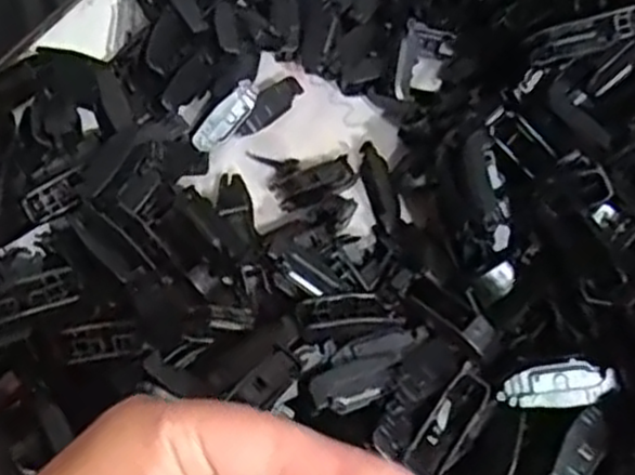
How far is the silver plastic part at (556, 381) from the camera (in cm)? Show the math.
Opposite edges: (497, 395), (615, 379)
True size ≈ 5.2 cm
Size in pixels = √((615 - 497)² + (395 - 379)²) = 119 px
Focal length ≈ 790 px
Distance = focal length · true size / size in pixels = 790 · 5.2 / 119 = 34.5 cm
